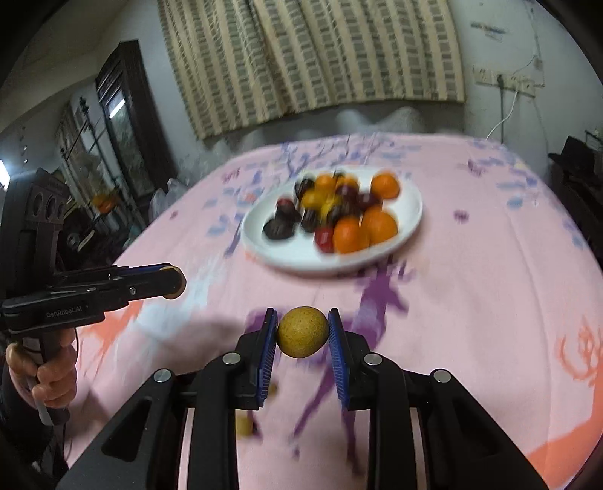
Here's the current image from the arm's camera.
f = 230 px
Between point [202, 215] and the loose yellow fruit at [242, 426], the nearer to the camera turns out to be the loose yellow fruit at [242, 426].
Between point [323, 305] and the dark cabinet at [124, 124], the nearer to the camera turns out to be point [323, 305].
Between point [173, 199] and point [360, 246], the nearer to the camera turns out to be point [360, 246].
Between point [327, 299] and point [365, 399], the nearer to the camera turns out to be point [365, 399].
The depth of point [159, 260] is 380 millimeters.
